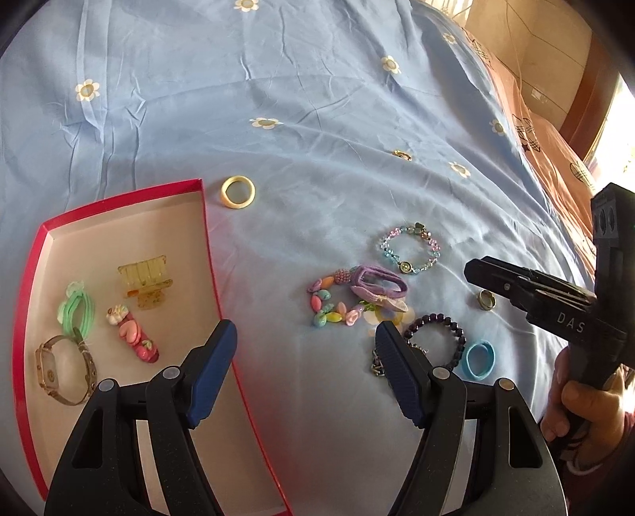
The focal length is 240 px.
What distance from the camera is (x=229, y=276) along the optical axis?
192 mm

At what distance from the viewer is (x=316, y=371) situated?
15.5cm

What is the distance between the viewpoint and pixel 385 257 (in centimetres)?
22.1

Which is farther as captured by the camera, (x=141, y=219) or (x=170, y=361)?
(x=141, y=219)

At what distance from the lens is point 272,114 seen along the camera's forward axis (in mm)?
340

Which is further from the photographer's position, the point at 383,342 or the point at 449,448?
the point at 383,342

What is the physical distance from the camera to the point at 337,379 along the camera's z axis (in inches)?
5.99

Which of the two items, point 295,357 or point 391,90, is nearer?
point 295,357

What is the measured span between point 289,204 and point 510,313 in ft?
0.874

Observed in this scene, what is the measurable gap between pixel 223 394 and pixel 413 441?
5.33 inches

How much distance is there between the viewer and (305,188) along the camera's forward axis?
0.831 feet

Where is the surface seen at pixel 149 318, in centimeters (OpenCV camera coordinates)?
(-12.1, 4.4, 15.8)

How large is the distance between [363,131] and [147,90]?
1.224ft

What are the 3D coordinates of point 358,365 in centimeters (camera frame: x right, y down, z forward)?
(3.7, 7.4, 16.0)

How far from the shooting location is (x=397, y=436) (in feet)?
0.419

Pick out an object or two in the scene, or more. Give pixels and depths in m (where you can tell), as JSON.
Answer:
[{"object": "yellow ring-shaped tie", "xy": [237, 191]}, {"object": "orange cover", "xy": [556, 143]}, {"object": "pink hair clip", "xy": [132, 337], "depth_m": 0.136}, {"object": "gold ring", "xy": [486, 299]}, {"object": "green hair tie", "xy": [77, 313]}, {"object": "red tray", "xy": [210, 254]}]

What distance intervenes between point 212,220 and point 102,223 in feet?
0.429

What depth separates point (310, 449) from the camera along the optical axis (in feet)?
0.399
